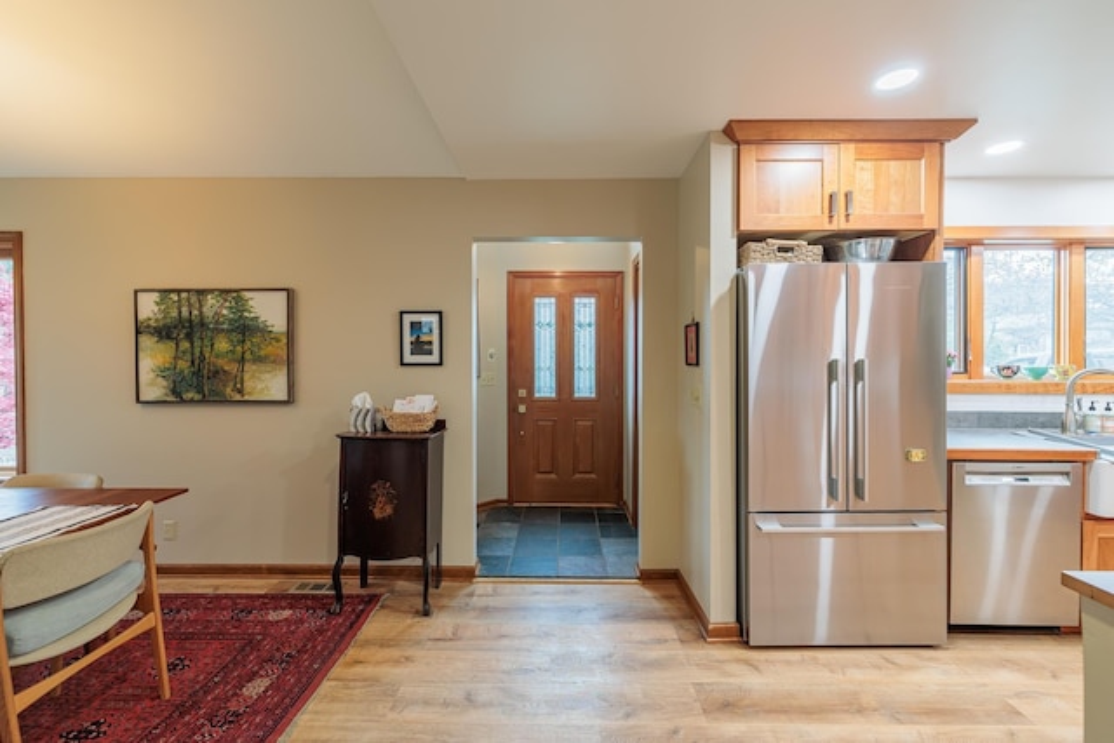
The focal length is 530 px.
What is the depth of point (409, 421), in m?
2.918
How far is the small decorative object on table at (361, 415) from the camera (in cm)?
293.9
